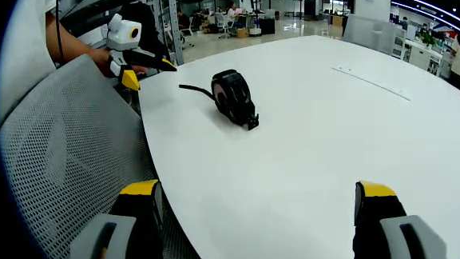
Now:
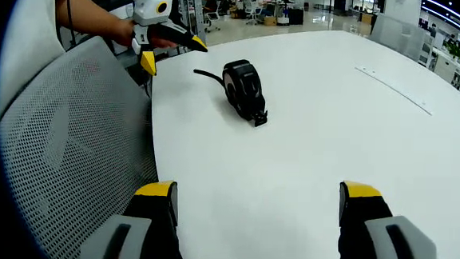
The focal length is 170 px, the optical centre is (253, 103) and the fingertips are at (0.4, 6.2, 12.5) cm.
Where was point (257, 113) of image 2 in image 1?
[249, 117]
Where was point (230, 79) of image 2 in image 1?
[220, 88]
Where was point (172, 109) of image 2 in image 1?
[164, 122]
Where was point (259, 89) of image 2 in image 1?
[248, 95]
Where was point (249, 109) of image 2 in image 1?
[241, 114]
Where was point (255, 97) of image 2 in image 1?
[245, 103]
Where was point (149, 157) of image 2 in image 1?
[147, 172]
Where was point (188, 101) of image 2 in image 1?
[177, 113]
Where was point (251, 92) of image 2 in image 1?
[241, 98]
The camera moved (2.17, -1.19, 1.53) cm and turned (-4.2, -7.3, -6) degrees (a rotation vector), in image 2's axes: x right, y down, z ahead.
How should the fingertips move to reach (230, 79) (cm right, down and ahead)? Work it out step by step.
Match in image 1: (220, 88)
Lens distortion: small
Corrected for the turn = (220, 88) rotated by (4.2, 7.3, 6) degrees = (244, 73)
Parallax in x = 244 - 230 = 14 px
Pixels from centre = 244 - 253 = -9 px
Depth = (focal length × move right - pixels from centre × move ahead) / parallax = (170 × 2.17 - (-9) × 1.53) / 14 = (368.9 - (-13.77)) / 14 = 382.67 / 14 = 27.3 cm
Right of the camera ≈ -3.8 cm
Down from the camera ≈ -4.0 cm
Offset = (right, down, depth) - fingertips = (-3.8, -4.0, 27.3) - (0.4, 6.2, 12.5) = (-4.2, -10.2, 14.8) cm
Would closing now pinch that exact spot? no
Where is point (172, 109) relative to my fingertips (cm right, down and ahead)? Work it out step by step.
Match in image 1: (164, 122)
Lens distortion: too large to triangulate
Depth by eye ≈ 32.0 cm
Right of the camera ≈ -16.6 cm
Down from the camera ≈ 1.1 cm
Offset = (right, down, depth) - fingertips = (-16.6, 1.1, 32.0) - (0.4, 6.2, 12.5) = (-17.0, -5.1, 19.5) cm
Would closing now pinch that exact spot? no
